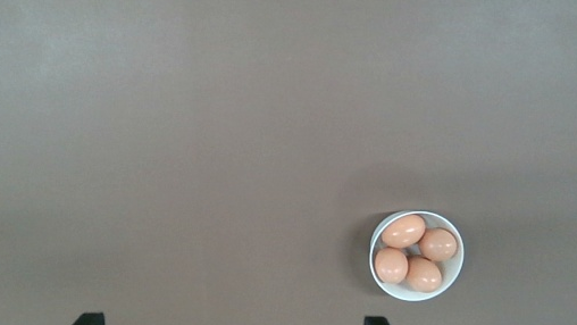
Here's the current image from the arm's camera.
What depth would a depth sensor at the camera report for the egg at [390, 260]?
Estimated at 55.0cm.

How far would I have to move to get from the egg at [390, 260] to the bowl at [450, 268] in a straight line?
roughly 8.8cm

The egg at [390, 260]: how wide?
4.0cm, roughly.

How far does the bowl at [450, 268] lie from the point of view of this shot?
It's about 57.0cm away.

